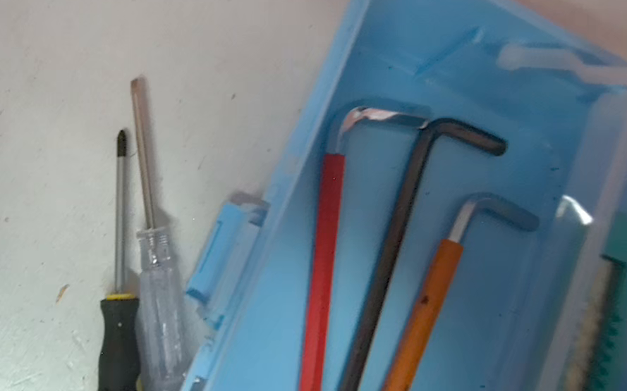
Input: depth from camera for the hex keys @ x=317, y=301
Output: 23.4 centimetres.
Input: Pick the nearer of point x=346, y=25 and point x=357, y=194.
Output: Point x=346, y=25.
Input: Point x=394, y=173 or point x=61, y=270, farther from camera?
Output: Point x=394, y=173.
Input: How far off is point x=341, y=55 from whoever took this picture?
Output: 17.9 centimetres.
Input: Distance of point x=75, y=302 from the lens?
Output: 21.7 centimetres.
